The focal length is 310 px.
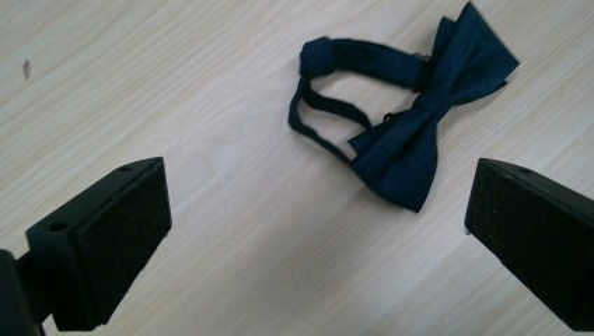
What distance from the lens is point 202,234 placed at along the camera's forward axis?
18.2cm

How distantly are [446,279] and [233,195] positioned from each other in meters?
0.13

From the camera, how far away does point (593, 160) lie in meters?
0.17

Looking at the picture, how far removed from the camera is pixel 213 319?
0.17 meters

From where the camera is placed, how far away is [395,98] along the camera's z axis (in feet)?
0.62

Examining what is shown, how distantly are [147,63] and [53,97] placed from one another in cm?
7.0

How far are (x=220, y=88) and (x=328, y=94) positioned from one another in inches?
2.78

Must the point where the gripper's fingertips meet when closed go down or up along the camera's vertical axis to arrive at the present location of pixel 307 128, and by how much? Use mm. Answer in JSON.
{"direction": "up", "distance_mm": 26}

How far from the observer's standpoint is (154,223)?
0.09 m

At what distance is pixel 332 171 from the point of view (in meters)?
0.18

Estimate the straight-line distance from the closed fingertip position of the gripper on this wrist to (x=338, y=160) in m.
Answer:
0.07

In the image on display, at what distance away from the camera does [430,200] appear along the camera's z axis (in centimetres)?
17.5

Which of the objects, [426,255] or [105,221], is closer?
[105,221]

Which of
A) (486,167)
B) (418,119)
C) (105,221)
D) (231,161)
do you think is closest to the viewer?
(105,221)

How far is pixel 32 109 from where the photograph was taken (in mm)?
208

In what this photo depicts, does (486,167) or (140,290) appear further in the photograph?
(140,290)

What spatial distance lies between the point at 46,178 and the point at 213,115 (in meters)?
0.12

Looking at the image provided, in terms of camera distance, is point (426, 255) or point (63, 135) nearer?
point (426, 255)

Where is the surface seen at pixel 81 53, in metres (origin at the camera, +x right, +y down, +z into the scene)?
(-0.153, -0.081, 0.214)

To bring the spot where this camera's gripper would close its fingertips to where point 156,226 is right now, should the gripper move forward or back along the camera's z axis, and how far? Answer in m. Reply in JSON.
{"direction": "back", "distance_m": 0.025}

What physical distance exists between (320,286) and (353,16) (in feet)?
0.56

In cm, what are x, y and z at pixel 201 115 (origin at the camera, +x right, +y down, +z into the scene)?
(-6.2, -3.4, 19.7)

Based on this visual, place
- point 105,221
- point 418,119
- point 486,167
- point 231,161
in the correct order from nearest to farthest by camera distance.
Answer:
1. point 105,221
2. point 486,167
3. point 418,119
4. point 231,161

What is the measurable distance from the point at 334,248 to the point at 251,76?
12.1 centimetres

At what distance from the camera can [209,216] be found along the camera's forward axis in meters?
0.18

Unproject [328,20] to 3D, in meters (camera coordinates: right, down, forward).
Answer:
(0.021, -0.099, 0.202)

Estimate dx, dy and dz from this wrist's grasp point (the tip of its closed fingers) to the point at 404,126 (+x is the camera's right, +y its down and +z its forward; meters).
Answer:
(0.046, -0.024, 0.048)
